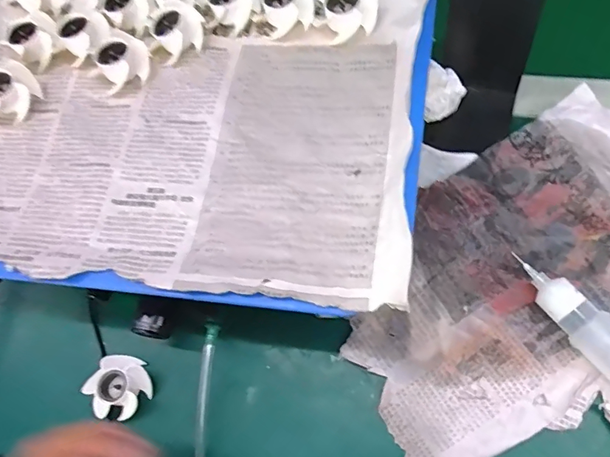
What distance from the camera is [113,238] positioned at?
0.951 feet

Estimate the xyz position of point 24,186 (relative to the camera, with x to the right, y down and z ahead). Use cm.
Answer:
(-18.5, -2.6, 32.5)

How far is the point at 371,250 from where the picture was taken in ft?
0.824

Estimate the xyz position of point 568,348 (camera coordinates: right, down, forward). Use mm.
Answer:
(181, 82, 290)

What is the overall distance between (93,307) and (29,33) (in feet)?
0.668

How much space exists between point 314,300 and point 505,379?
152mm

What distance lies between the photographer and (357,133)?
0.293 metres

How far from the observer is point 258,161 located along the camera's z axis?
296 mm

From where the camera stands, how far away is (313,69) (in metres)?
0.321

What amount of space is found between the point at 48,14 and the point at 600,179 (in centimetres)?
42.9

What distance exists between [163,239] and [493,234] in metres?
0.229

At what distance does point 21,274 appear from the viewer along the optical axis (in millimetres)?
286

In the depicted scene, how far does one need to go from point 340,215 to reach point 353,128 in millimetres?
62

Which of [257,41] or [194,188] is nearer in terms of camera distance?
[194,188]

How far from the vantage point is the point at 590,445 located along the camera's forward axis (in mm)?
263

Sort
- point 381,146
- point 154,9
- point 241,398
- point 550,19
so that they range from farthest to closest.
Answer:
point 550,19, point 154,9, point 241,398, point 381,146

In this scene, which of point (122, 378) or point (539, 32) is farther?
point (539, 32)

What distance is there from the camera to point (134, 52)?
0.340 meters

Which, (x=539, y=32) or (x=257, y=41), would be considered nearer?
(x=257, y=41)

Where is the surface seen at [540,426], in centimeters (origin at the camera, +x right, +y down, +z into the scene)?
(15.3, 12.8, 27.1)

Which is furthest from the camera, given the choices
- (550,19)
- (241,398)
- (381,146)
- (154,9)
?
(550,19)

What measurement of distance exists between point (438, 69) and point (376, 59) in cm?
7.1

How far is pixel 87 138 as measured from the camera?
1.075 ft
